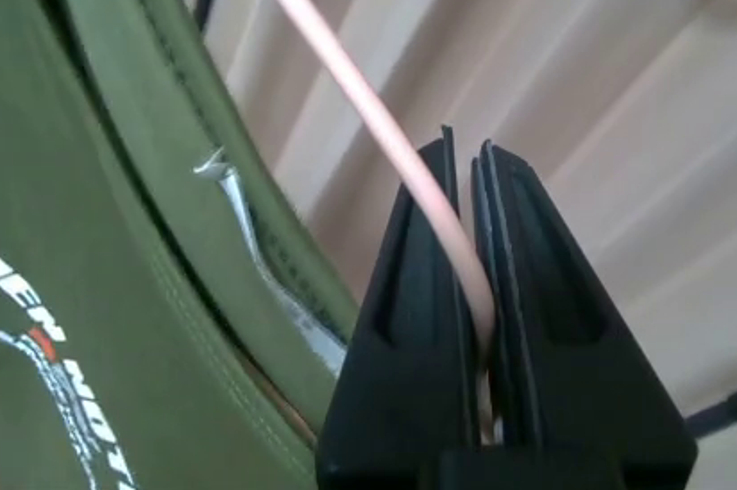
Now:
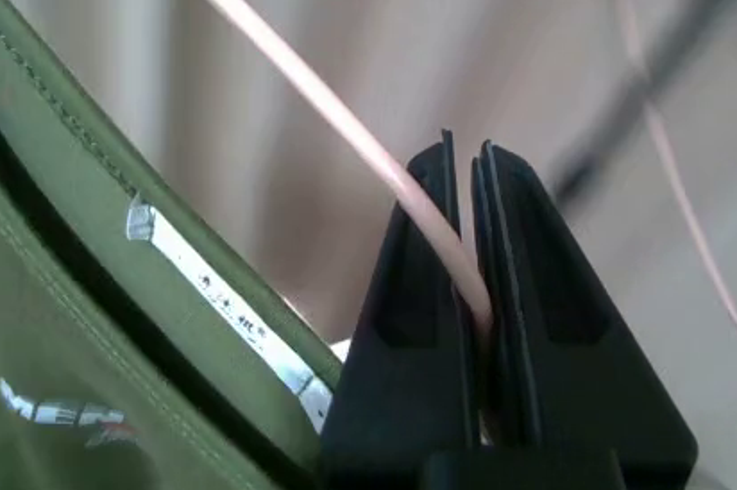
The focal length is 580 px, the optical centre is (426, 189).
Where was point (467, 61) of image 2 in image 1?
[678, 194]
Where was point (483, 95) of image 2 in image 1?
[681, 232]
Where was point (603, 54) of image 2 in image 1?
out of view
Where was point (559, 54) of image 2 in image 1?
out of view
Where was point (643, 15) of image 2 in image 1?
out of view
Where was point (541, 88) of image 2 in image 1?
out of view
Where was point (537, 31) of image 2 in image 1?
out of view
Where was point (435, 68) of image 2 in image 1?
[640, 189]
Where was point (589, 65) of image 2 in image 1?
out of view
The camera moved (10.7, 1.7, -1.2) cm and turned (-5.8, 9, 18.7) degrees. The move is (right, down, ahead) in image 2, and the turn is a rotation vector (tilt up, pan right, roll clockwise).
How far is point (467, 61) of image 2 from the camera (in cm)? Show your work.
Same point in image 1: (678, 194)
Lens distortion: small
Without the rotation = (678, 194) rotated by (5.8, -9, -18.7) degrees = (559, 74)
Shift in x = 559 - 467 = 92 px
Pixels from centre = 559 - 426 = 133 px
Depth = (focal length * move right - pixels from centre * move ahead) / shift = (580 * 10.7 - 133 * (-1.2)) / 92 = (6206 - (-159.6)) / 92 = 6365.6 / 92 = 69.2 cm
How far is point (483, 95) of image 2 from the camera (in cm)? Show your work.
Same point in image 1: (681, 232)
Lens distortion: small
Without the rotation = (681, 232) rotated by (5.8, -9, -18.7) degrees = (572, 108)
Shift in x = 572 - 483 = 89 px
Pixels from centre = 572 - 426 = 146 px
Depth = (focal length * move right - pixels from centre * move ahead) / shift = (580 * 10.7 - 146 * (-1.2)) / 89 = (6206 - (-175.2)) / 89 = 6381.2 / 89 = 71.7 cm
